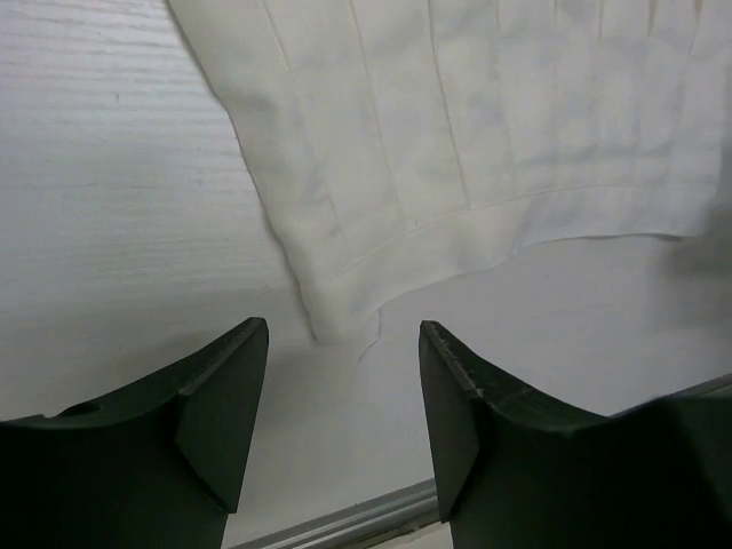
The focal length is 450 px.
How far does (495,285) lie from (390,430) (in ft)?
0.335

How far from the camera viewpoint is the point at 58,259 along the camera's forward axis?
0.166m

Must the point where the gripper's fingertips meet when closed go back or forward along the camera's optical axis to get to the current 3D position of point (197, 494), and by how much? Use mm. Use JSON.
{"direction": "back", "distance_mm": 60}

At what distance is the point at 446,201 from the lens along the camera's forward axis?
232mm

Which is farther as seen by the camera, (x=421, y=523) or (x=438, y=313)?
(x=421, y=523)

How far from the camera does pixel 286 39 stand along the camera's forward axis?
0.604 feet

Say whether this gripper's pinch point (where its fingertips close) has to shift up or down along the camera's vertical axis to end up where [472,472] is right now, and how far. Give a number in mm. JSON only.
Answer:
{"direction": "down", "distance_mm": 18}

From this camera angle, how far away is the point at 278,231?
200 millimetres

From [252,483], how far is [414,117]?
0.192 m

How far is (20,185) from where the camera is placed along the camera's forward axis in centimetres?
15.7

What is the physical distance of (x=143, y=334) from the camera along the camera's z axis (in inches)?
7.25

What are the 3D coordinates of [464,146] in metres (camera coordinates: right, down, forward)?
(0.054, -0.066, 0.224)

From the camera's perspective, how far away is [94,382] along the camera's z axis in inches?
7.07

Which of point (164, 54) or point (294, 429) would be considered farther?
point (294, 429)

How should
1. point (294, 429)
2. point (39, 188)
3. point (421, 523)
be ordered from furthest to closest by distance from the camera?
point (421, 523), point (294, 429), point (39, 188)

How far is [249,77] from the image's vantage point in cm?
18.1

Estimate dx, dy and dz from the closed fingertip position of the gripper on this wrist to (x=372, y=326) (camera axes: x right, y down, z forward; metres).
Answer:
(0.013, 0.008, 0.081)

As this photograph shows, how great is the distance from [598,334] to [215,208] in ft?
0.876

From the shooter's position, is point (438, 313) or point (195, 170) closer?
point (195, 170)

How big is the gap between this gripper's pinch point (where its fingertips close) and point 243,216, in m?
0.075

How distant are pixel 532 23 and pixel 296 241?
16.3cm

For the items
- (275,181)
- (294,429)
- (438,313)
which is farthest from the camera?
(438,313)

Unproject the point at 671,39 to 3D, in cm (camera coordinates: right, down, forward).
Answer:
(19.3, -14.7, 27.2)

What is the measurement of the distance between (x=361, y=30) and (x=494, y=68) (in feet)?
0.231

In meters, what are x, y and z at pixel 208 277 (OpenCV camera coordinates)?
(-0.063, -0.001, 0.191)

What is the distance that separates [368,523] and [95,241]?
0.677ft

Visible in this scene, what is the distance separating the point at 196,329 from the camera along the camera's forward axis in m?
0.193
